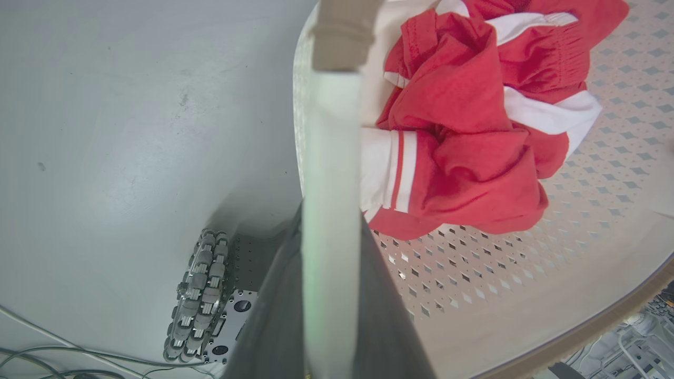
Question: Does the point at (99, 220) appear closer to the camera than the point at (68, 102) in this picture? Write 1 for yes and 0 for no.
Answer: 0

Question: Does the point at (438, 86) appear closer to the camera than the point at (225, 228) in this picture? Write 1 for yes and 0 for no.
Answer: 1

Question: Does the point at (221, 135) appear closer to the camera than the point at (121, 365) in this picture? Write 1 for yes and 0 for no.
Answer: 1

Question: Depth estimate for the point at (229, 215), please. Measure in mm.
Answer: 496mm

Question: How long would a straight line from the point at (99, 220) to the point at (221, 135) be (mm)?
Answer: 262mm

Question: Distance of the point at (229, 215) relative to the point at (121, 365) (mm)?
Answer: 473mm

